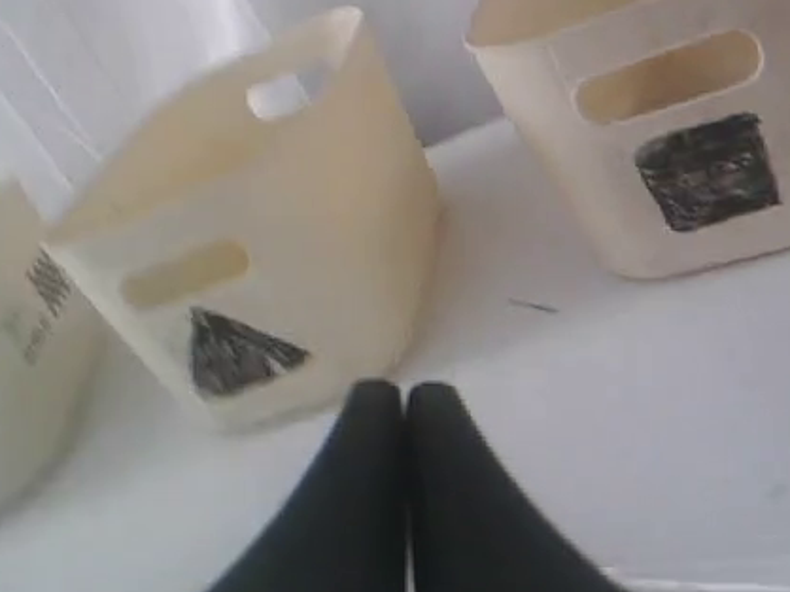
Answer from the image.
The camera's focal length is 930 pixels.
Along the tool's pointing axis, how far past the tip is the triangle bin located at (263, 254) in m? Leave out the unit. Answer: 0.371
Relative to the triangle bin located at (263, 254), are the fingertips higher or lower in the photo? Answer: lower
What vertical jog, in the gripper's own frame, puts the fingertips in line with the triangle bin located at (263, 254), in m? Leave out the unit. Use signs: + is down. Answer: 0.132
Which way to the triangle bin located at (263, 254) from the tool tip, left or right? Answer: left
